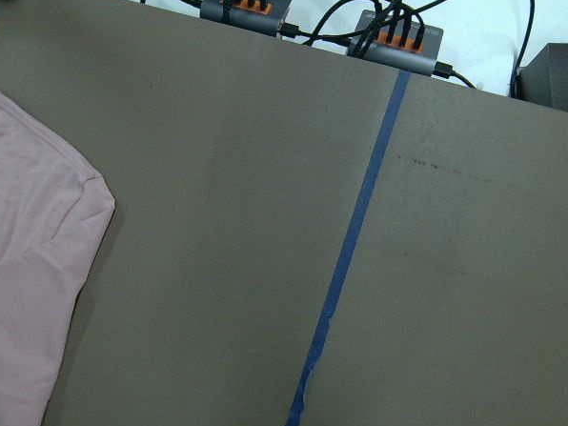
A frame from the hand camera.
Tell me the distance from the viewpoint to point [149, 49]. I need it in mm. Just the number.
413
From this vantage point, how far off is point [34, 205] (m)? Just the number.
0.389
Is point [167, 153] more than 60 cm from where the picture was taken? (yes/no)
no
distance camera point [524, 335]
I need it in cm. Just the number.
34.5
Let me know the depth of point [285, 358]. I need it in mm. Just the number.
352
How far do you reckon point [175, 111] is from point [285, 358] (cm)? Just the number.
23.6
